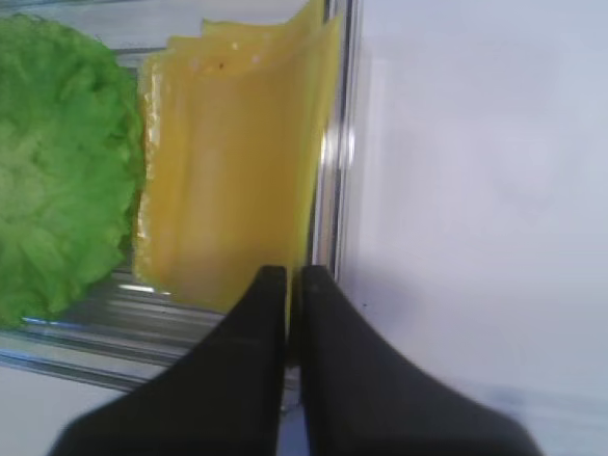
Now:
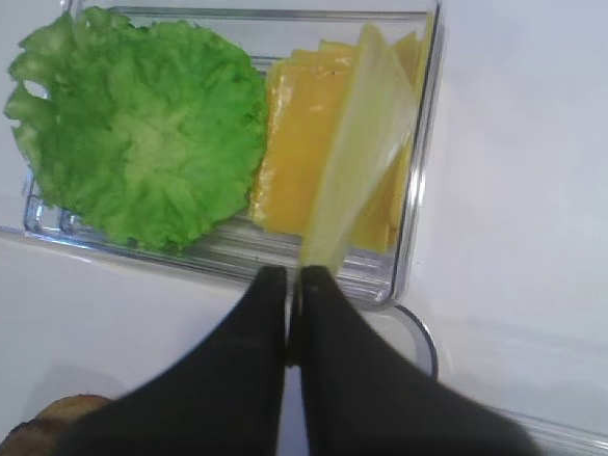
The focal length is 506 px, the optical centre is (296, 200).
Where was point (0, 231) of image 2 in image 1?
out of view
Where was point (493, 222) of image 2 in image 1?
[457, 245]
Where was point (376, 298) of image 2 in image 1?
hidden
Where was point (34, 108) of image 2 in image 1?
out of view
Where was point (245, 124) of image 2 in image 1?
[113, 147]
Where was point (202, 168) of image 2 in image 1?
[66, 212]
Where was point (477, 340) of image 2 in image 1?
hidden
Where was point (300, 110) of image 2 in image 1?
[183, 122]
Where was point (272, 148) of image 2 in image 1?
[152, 176]
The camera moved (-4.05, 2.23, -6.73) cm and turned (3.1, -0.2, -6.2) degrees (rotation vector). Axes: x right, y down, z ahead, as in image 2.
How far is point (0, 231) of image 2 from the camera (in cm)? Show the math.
In image 1: out of view, so can't triangulate
Depth: about 35.2 cm
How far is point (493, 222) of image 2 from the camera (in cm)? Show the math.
In image 1: (457, 245)
Lens distortion: small
Without the rotation = (457, 245) rotated by (-3.1, 0.2, 6.2) degrees = (453, 290)
Disparity in y = 290 - 222 = 68 px
Pixels from centre = 290 - 200 = 90 px
Depth = (focal length * move down - pixels from centre * move ahead) / disparity = (506 * 2.23 - 90 * (-6.73)) / 68 = (1128.38 - (-605.7)) / 68 = 1734.08 / 68 = 25.5 cm
